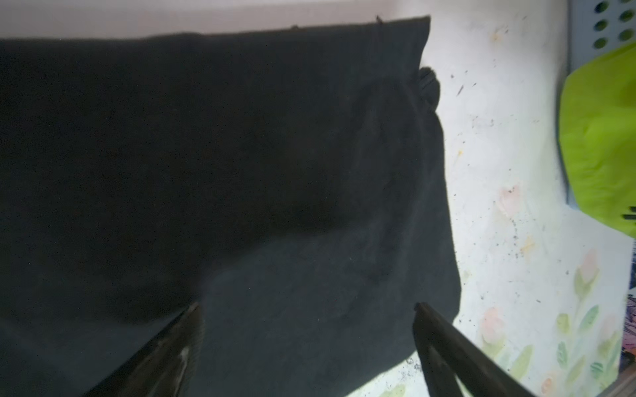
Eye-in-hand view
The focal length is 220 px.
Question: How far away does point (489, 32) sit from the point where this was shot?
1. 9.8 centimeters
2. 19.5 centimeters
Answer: 2

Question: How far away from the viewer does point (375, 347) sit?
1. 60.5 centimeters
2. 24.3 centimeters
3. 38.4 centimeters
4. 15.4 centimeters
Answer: 4

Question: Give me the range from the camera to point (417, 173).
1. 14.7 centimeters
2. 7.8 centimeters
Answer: 1

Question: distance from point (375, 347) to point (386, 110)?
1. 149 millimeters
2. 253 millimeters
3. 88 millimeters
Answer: 1

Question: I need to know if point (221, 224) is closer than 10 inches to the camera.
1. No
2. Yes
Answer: 2

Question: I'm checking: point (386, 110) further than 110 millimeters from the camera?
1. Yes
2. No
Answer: 1

